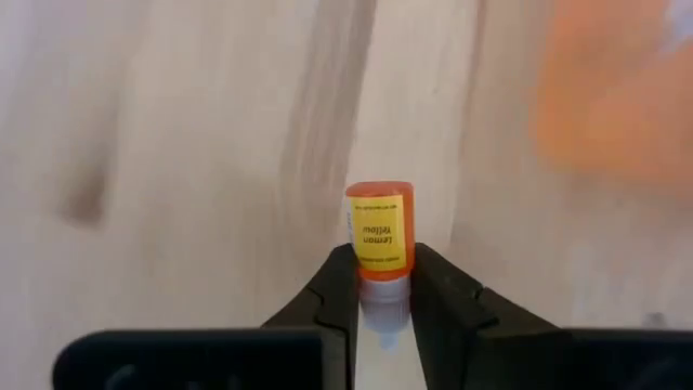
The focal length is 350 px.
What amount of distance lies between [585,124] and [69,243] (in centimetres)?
22.2

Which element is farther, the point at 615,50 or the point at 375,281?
the point at 615,50

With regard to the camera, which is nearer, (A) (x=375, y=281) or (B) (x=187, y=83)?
(A) (x=375, y=281)

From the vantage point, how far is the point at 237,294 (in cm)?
14.2

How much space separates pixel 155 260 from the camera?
14.0 cm

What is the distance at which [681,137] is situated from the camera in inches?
6.05

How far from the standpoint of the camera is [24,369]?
0.137 meters

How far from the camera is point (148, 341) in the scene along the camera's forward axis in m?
0.034

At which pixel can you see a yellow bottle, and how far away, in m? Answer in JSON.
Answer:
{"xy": [380, 241], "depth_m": 0.089}

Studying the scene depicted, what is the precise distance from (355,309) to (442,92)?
0.360ft

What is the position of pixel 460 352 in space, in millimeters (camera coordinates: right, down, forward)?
(21, 29, 64)

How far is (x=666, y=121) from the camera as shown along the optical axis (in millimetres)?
153

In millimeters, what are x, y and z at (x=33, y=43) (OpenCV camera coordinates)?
(-129, -62, 140)

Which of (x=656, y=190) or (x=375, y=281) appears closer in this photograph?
(x=375, y=281)

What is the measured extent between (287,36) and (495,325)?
13.5 cm

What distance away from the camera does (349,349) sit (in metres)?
0.060

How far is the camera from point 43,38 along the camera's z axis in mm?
141
